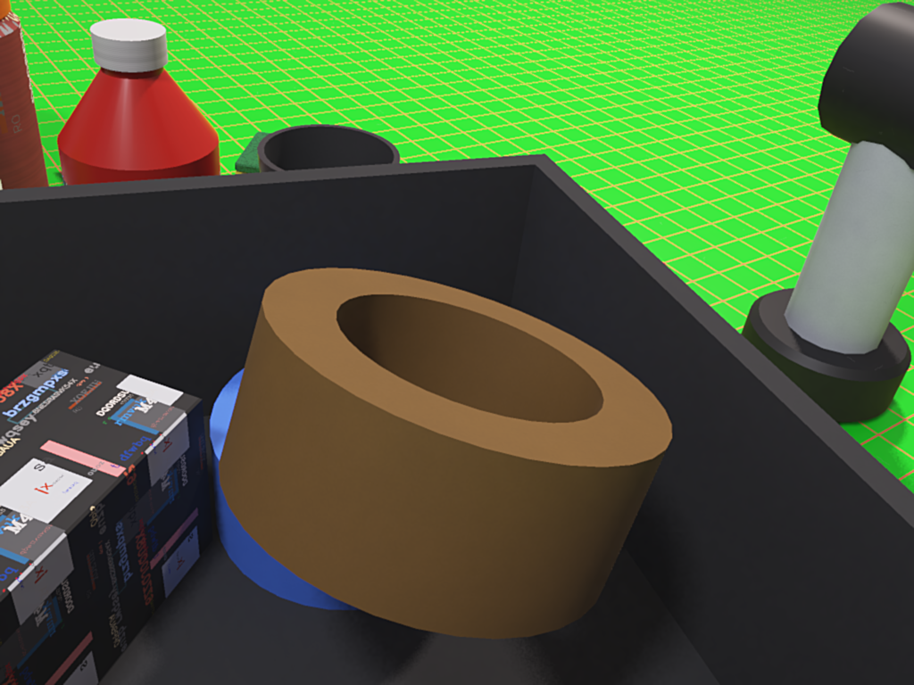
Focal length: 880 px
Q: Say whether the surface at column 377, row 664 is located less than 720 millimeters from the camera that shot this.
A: Yes
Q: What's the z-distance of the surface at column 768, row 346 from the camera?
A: 462 millimeters
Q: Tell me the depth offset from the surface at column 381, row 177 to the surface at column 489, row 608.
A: -172 millimeters
